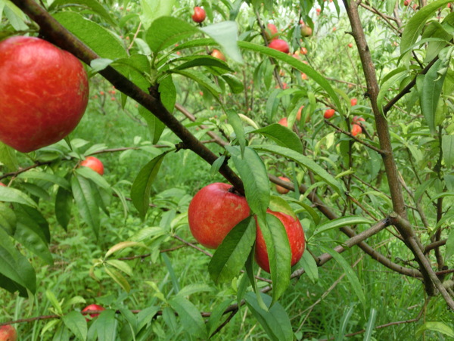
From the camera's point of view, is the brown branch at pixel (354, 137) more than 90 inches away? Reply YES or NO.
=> NO
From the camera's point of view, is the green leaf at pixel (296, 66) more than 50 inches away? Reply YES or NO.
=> NO
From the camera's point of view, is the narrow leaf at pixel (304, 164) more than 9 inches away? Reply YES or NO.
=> YES
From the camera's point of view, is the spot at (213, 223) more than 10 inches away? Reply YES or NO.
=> YES
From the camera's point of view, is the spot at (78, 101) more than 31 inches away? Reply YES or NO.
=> NO
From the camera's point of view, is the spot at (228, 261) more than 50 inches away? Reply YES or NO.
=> NO
